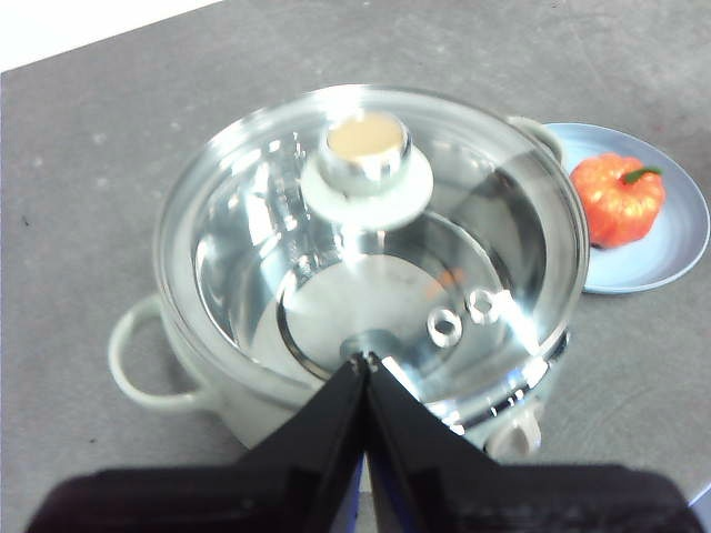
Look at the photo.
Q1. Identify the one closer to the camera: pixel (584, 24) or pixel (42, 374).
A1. Pixel (42, 374) sits closer.

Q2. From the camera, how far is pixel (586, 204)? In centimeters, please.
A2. Roughly 40 cm from the viewpoint.

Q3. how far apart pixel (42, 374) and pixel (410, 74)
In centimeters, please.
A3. They're about 48 cm apart.

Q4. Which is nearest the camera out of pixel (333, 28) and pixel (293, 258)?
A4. Pixel (293, 258).

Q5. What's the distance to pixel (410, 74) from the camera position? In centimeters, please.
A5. Close to 60 cm.

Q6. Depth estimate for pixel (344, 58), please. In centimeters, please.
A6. Close to 63 cm.

